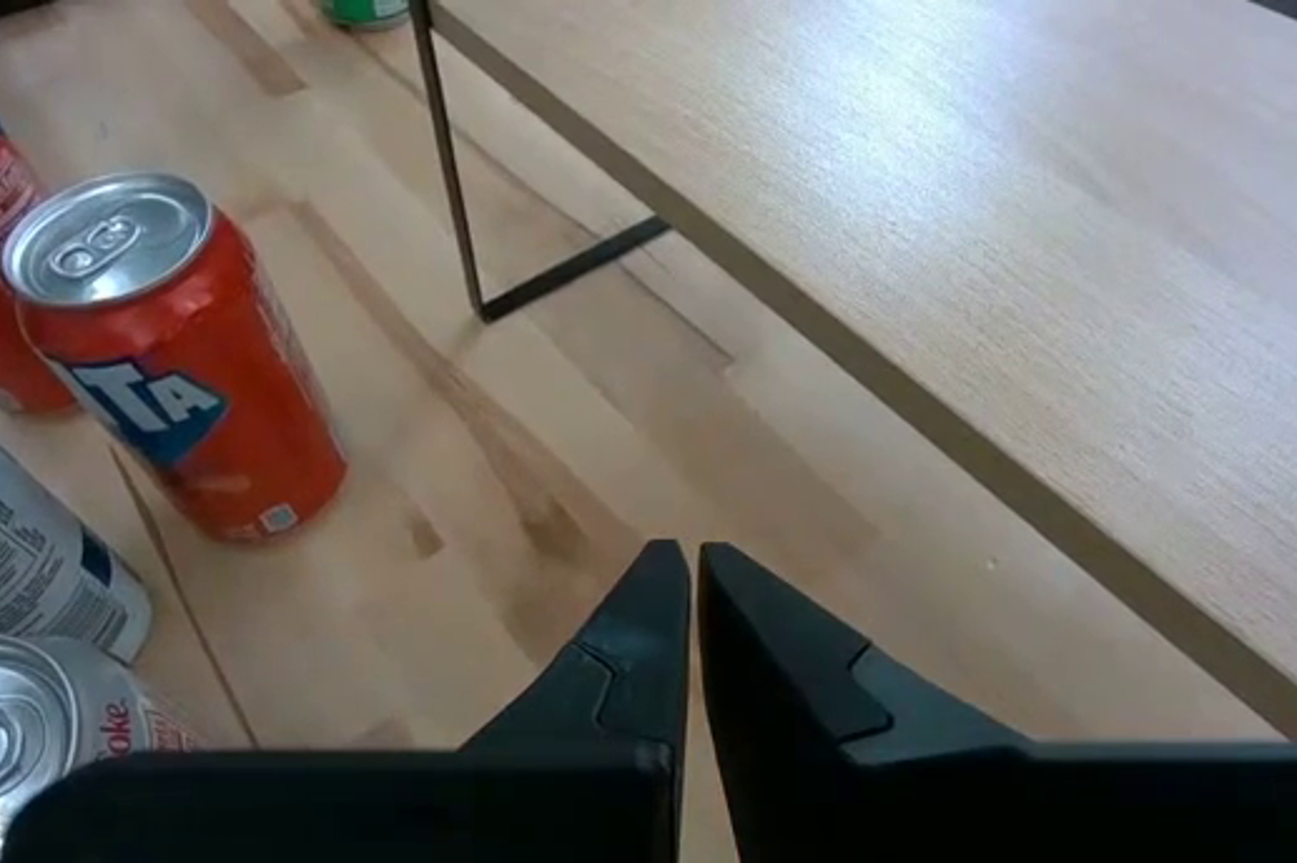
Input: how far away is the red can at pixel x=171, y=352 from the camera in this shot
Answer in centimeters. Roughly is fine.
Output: Approximately 22 centimeters.
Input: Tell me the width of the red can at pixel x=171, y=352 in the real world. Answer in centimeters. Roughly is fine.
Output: roughly 6 centimeters
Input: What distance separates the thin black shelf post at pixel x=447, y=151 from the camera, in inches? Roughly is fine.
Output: 12 inches.
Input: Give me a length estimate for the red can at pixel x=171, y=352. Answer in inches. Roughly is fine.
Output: It's 5 inches long.
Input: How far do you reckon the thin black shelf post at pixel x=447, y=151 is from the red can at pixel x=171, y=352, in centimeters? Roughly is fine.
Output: approx 13 centimeters
